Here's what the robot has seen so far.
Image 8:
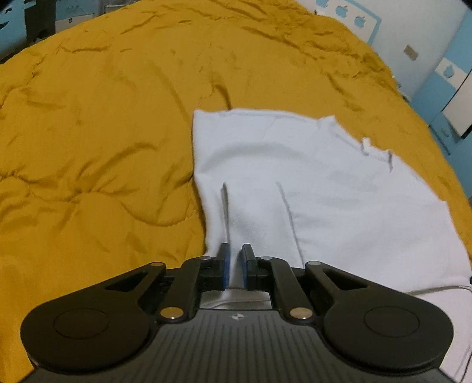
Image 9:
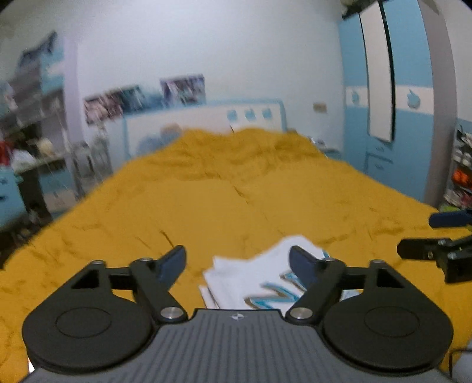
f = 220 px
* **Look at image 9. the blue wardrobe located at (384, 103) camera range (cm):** 159.3
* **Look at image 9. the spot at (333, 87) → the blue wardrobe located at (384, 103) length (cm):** 69.9
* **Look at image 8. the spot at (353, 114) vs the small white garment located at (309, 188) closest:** small white garment located at (309, 188)
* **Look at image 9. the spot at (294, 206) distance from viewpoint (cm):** 73.9
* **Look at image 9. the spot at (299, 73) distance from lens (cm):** 201.2
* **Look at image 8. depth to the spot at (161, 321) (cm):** 5.7
